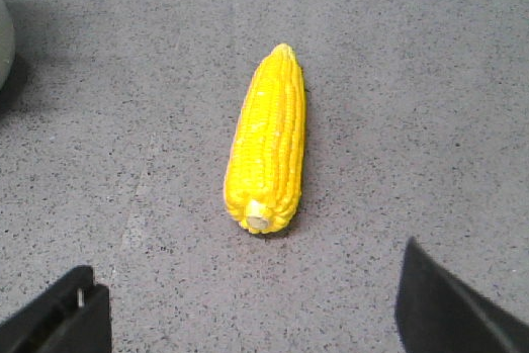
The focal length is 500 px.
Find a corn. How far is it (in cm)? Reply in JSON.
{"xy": [265, 165], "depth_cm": 31.4}
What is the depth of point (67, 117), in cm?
41.4
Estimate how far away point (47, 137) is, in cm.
40.0
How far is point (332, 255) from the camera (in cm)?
32.4
